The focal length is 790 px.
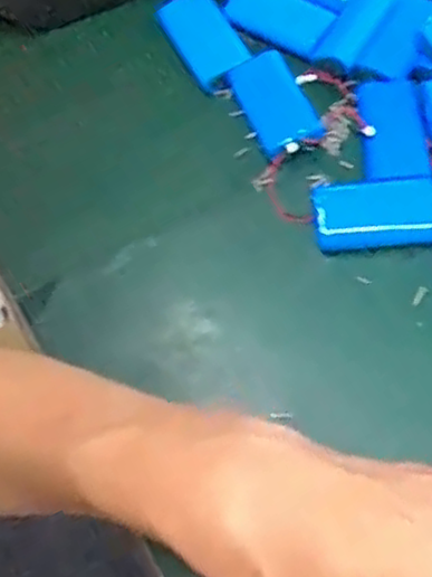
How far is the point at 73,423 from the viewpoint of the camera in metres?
0.28

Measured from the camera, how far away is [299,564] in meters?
0.24

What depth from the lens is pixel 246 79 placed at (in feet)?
1.54

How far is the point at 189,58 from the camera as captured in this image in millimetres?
483

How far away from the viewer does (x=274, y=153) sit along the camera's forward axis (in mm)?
452

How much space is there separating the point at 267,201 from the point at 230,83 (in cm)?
7.9

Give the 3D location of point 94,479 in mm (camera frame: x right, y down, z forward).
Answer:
(-38, 59, 274)

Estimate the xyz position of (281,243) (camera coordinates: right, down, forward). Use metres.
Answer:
(0.039, -0.027, 0.460)

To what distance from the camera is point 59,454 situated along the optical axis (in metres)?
0.28

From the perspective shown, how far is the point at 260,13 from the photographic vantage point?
481 millimetres

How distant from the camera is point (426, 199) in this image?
0.43 metres

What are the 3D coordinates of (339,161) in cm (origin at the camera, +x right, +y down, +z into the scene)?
(7.3, -7.4, 45.4)

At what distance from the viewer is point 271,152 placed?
0.45 m
